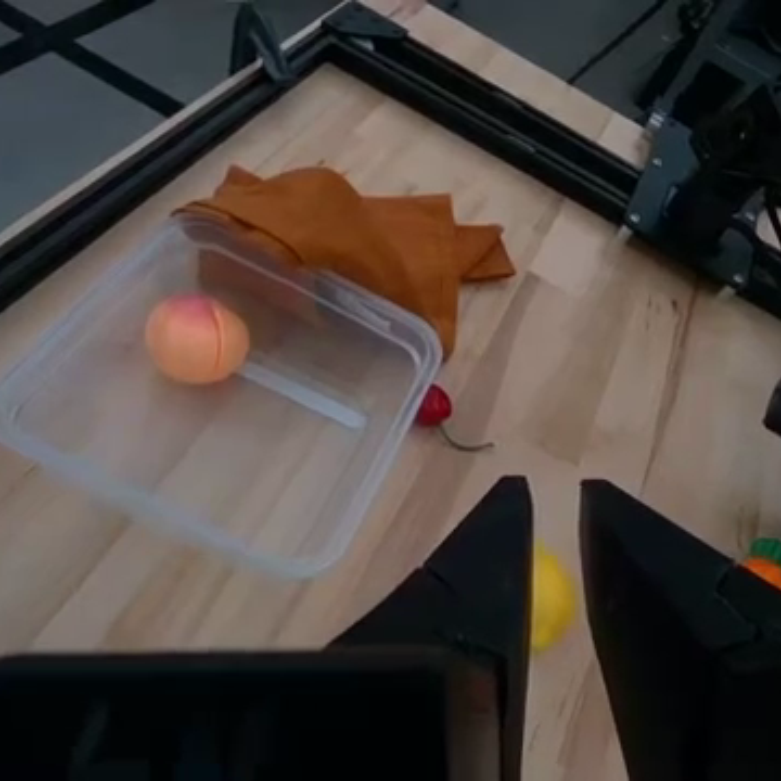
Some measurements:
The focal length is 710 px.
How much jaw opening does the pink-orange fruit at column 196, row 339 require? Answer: 0.054 metres
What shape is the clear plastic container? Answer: It is roughly square with rounded corners.
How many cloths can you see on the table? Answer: There is one cloth on the table.
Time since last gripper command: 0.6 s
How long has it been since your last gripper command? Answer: 0.6 seconds
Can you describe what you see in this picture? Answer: Your black gripper fingers are above a wooden table with a clear plastic container holding a peach, a brown cloth, a red cherry with a stem, and a yellow object partly hidden behind a finger.
